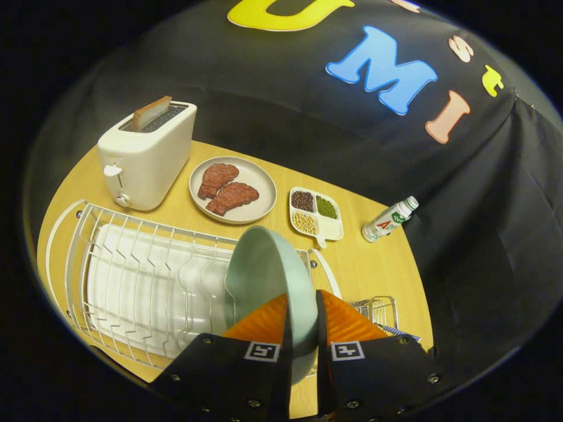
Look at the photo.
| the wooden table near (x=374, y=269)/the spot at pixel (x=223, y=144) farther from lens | the spot at pixel (x=223, y=144) |
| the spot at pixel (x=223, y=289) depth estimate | 27.1 cm |
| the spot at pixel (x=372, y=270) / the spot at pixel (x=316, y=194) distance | 29.0 cm |
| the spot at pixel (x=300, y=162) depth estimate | 66.3 cm |
